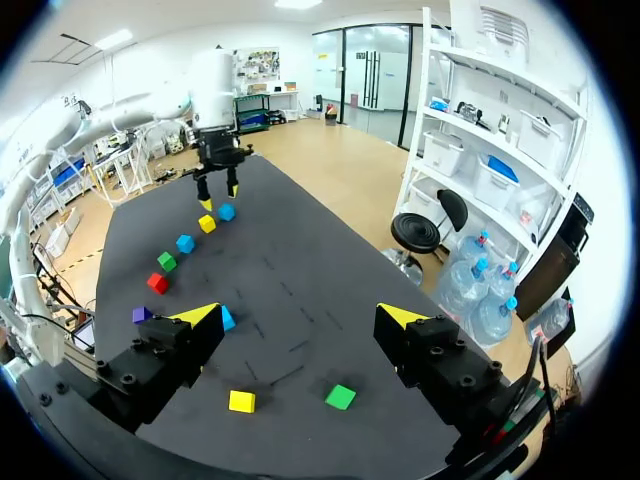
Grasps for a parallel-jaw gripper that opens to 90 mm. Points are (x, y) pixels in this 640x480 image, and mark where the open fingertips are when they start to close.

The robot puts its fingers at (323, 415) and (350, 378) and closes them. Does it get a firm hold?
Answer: Yes

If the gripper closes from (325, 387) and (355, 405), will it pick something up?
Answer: Yes

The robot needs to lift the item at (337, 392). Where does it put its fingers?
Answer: [[323, 389], [355, 405]]

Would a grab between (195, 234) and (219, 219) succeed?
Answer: Yes

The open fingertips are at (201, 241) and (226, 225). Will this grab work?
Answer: No

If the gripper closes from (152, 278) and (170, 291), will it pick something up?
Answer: Yes

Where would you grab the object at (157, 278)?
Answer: [[152, 297], [169, 275]]

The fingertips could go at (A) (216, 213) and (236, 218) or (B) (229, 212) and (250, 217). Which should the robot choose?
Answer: A

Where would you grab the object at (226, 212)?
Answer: [[216, 218], [238, 212]]

